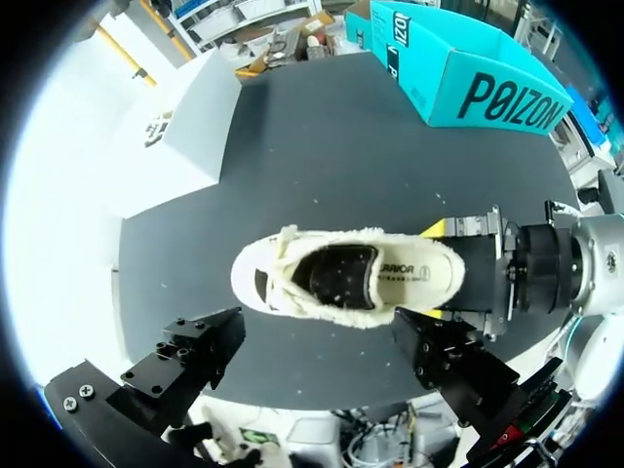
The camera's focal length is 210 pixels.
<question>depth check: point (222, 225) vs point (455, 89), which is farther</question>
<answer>Point (222, 225).</answer>
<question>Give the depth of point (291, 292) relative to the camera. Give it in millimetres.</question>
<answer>About 172 mm.</answer>
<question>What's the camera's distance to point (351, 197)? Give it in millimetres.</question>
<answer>About 266 mm.</answer>
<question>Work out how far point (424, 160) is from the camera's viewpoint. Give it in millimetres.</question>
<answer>About 256 mm.</answer>
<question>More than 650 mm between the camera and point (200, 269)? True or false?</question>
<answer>False.</answer>
